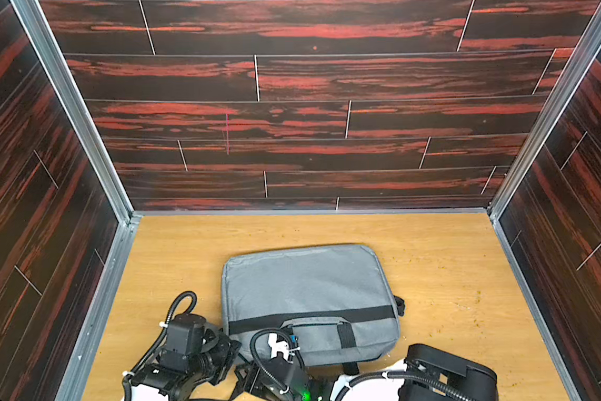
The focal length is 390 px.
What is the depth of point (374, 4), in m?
0.78
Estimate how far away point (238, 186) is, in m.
1.17
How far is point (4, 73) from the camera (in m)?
0.75
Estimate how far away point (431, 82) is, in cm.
91.9
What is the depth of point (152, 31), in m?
0.82
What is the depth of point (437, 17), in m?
0.80
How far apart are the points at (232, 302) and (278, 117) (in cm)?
47.7
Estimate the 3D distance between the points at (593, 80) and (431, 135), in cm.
35.1
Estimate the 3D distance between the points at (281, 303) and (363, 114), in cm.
51.5
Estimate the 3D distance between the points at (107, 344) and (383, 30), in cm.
97.3
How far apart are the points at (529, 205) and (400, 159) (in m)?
0.39
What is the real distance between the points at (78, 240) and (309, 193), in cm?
66.0
